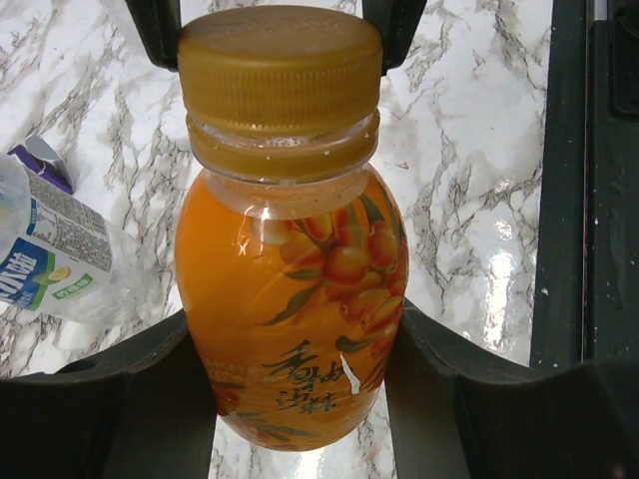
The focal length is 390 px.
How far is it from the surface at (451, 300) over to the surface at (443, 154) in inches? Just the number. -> 5.0
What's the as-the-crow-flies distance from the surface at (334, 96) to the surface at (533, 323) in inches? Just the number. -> 10.6
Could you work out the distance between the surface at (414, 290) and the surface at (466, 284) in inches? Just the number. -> 1.5
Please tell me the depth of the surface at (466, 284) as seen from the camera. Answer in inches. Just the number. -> 11.3
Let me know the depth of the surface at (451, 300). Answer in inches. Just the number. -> 11.2
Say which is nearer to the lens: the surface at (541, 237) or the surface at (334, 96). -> surface at (334, 96)
